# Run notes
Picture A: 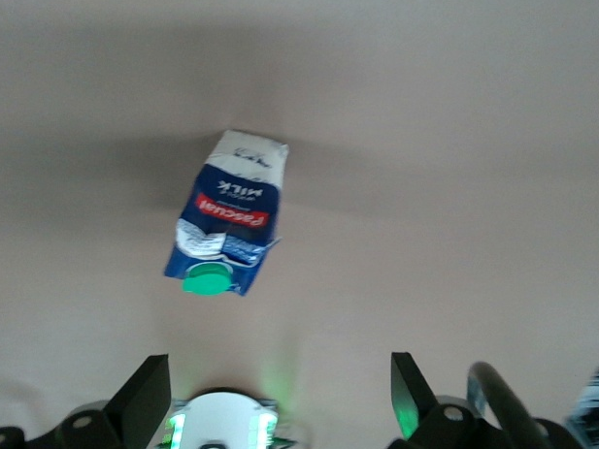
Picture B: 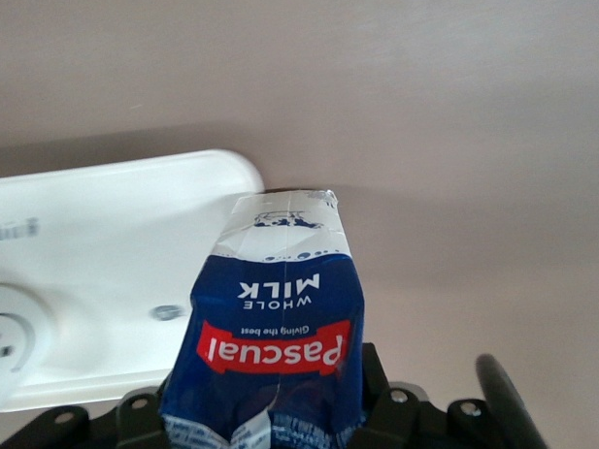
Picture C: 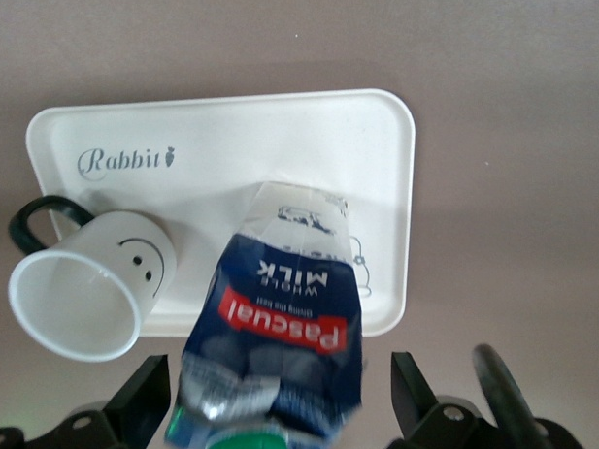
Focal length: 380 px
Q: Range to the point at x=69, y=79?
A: 0.288 m.
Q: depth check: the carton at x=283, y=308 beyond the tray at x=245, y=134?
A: no
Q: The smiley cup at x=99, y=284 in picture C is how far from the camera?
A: Maybe 0.317 m.
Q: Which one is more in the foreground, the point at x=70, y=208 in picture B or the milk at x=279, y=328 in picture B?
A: The milk at x=279, y=328 in picture B is closer.
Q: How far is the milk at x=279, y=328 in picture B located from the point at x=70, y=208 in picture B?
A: I get 0.253 m.
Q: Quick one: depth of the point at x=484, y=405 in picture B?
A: 0.102 m or so.
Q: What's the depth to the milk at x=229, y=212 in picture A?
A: It's roughly 0.295 m from the lens.
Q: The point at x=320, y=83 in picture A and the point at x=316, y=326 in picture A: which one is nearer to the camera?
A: The point at x=320, y=83 in picture A is in front.
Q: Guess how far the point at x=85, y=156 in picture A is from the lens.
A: Its depth is about 0.438 m.
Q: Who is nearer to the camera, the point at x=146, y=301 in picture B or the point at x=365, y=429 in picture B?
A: I'd say the point at x=365, y=429 in picture B.
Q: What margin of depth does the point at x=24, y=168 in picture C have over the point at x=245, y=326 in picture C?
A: The point at x=24, y=168 in picture C is 0.171 m farther back.
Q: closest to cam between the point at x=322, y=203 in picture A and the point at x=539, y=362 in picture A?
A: The closer one is the point at x=322, y=203 in picture A.
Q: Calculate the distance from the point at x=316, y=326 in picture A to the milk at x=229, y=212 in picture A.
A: 0.353 m
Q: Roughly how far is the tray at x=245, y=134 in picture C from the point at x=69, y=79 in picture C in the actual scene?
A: ~0.141 m
